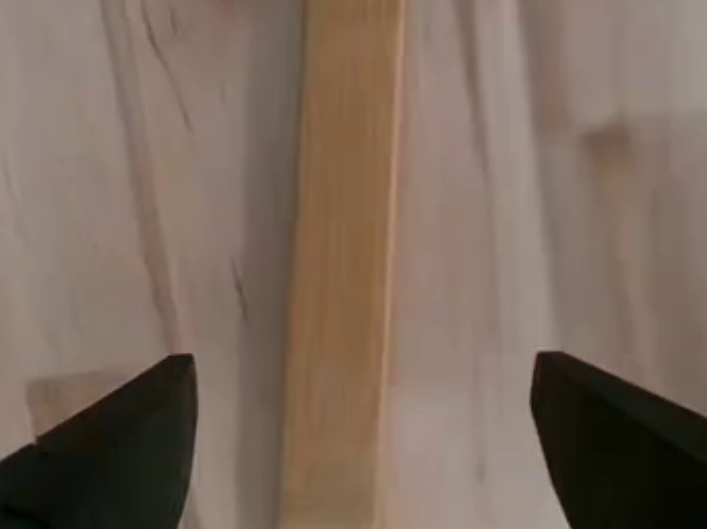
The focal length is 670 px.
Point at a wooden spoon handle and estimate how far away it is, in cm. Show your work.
Pixel: (337, 304)
Opposite edges: (295, 257), (392, 262)
Span in the image = sqrt((392 - 295)^2 + (262 - 257)^2) = 97 px
Physical span: about 2.3 cm
Depth = focal length * physical span / span in the image = 670 * 2.3 / 97 = 15.9 cm
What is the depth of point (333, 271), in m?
0.16
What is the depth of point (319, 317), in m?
0.16
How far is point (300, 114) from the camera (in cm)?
15.8
